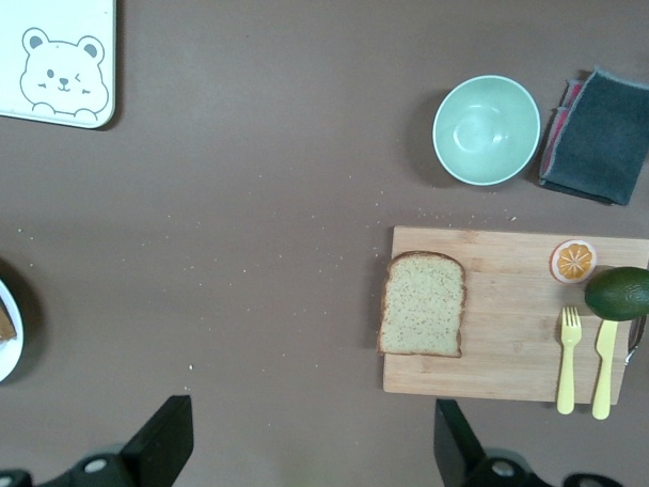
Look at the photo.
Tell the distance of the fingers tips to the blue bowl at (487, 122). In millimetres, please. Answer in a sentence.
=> The gap from the gripper tips to the blue bowl at (487, 122) is around 442 mm.
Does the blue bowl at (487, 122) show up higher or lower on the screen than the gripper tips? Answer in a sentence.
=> In the picture, the blue bowl at (487, 122) appears higher than the gripper tips.
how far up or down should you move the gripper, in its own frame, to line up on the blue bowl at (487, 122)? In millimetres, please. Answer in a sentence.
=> The TCP, moving up or down in the gripper's own frame to center on the blue bowl at (487, 122), needs to go 184 mm up.
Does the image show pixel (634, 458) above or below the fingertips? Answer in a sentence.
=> Pixel (634, 458) appears below the fingertips in the image.
